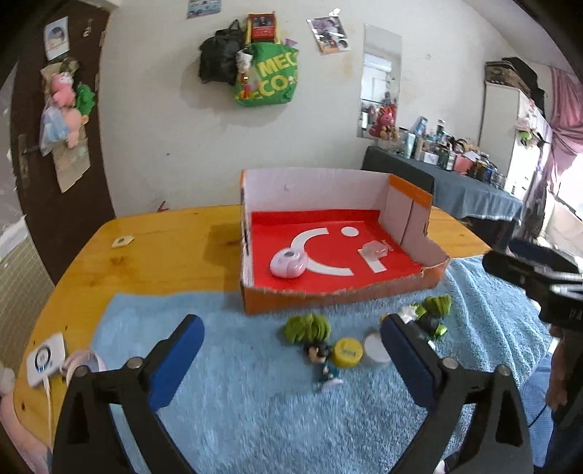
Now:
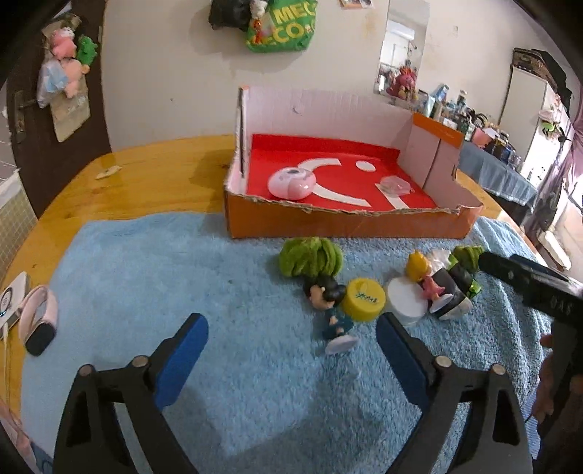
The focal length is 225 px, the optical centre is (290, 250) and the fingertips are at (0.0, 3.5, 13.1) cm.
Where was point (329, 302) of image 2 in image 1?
[322, 357]
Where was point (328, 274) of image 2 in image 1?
[320, 340]
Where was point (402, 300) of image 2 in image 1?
[376, 351]
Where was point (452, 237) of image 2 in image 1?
[425, 288]
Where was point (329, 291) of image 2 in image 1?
[321, 351]
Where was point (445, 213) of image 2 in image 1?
[411, 277]
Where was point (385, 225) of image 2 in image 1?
[364, 293]
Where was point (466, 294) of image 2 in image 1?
[433, 337]
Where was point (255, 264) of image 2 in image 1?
[268, 334]
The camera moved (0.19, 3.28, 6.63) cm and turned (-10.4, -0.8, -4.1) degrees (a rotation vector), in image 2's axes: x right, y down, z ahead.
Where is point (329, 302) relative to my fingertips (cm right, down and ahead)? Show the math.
In image 1: (322, 357)
Lens distortion: too large to triangulate
Depth ≈ 14.2 cm
Right of the camera = (x - centre x) · depth / focal length = (329 - 290) · 14.2 / 225 = 2.5 cm
Down from the camera = (y - centre y) · depth / focal length = (302 - 250) · 14.2 / 225 = 3.3 cm
Offset = (right, down, depth) - fingertips = (2.5, 3.3, 14.2) - (0.0, 3.5, 13.1) = (2.5, -0.2, 1.1) cm
Would closing now pinch that exact spot? maybe
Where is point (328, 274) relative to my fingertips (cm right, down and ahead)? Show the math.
In image 1: (320, 340)
Lens distortion: too large to triangulate
Depth ≈ 15.0 cm
Right of the camera = (x - centre x) · depth / focal length = (328 - 290) · 15.0 / 225 = 2.5 cm
Down from the camera = (y - centre y) · depth / focal length = (274 - 250) · 15.0 / 225 = 1.6 cm
Offset = (right, down, depth) - fingertips = (2.5, 1.6, 15.0) - (0.0, 3.5, 13.1) = (2.5, -1.9, 1.9) cm
Would closing now pinch that exact spot? no
